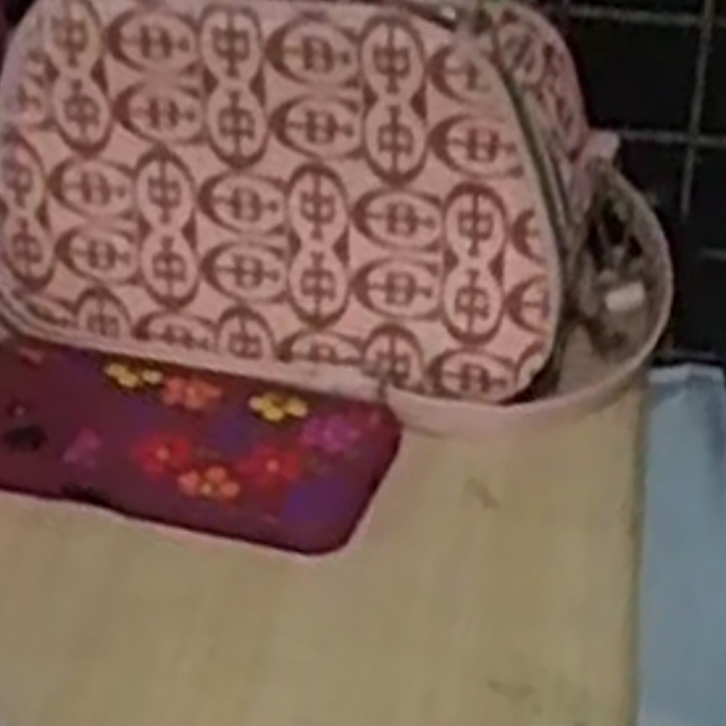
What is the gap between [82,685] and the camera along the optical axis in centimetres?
56.6

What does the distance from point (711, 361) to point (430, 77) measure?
1.023 ft

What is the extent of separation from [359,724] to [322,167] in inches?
8.35

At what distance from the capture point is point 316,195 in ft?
2.23

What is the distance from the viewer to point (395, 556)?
24.97 inches

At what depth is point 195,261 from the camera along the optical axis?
70.7cm

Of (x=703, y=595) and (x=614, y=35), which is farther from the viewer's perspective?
(x=703, y=595)

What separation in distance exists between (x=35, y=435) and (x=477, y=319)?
16.9cm

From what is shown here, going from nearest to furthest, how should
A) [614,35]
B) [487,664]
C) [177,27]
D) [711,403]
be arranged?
[487,664]
[177,27]
[614,35]
[711,403]

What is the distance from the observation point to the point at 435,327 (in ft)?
2.28

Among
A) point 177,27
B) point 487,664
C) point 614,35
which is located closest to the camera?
point 487,664

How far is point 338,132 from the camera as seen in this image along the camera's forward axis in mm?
659

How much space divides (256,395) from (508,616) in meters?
0.15

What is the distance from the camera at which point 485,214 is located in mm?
668

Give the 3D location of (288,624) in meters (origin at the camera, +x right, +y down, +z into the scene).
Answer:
(-0.024, 0.085, 0.598)

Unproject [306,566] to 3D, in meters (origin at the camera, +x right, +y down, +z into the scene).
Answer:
(-0.019, 0.070, 0.630)

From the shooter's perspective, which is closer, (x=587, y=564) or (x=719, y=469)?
(x=587, y=564)

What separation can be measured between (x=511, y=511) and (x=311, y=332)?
0.11 meters

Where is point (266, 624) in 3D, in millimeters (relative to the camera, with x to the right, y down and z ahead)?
(-31, 86, 598)

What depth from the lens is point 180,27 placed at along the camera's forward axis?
2.135ft

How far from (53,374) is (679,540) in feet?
1.12

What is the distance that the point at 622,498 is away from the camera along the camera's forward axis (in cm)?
66.1
